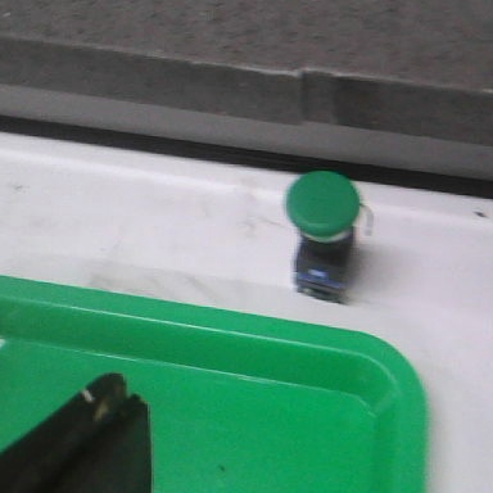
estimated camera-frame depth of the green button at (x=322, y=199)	31 centimetres
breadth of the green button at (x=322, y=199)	3 centimetres
